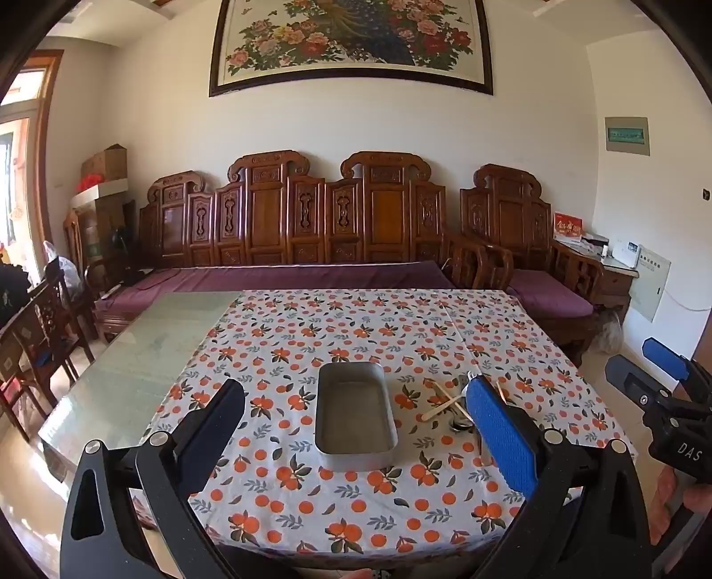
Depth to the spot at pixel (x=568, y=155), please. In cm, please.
131.9 centimetres
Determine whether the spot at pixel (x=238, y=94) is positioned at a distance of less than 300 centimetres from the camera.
Yes
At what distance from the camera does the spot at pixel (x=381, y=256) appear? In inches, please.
61.5 inches
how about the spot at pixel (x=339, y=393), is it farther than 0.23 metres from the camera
Yes
